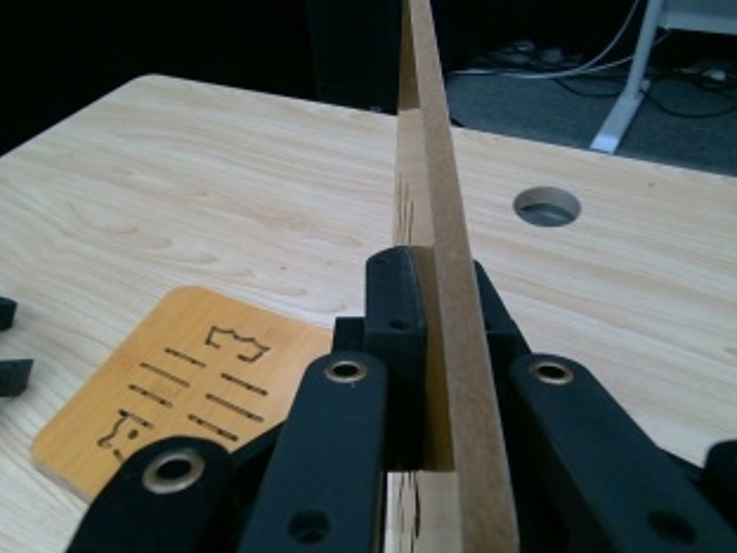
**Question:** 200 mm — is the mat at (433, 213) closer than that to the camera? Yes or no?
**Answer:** Yes

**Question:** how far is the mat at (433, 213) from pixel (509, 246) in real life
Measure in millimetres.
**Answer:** 291 mm

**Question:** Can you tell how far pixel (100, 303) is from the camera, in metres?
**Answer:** 0.377 m

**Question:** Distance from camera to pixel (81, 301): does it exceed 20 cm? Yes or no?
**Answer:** Yes

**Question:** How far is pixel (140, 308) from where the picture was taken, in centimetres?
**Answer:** 36.7 cm

